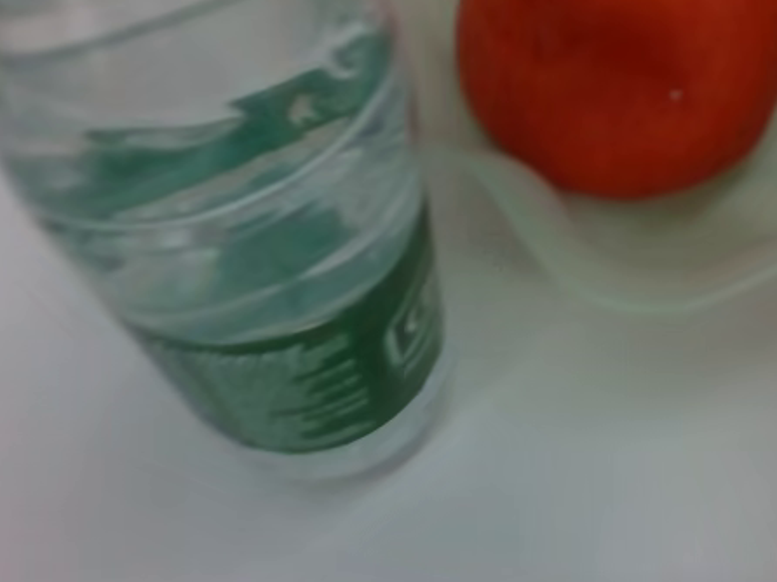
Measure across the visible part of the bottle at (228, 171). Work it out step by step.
Real size ≈ 5.3 cm
Endpoints: (26, 204), (409, 143)
Apparent size = √((409 - 26)² + (204 - 143)²) = 388 px
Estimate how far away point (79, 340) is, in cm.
25.5
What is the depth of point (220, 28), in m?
0.124
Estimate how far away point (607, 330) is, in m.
0.251
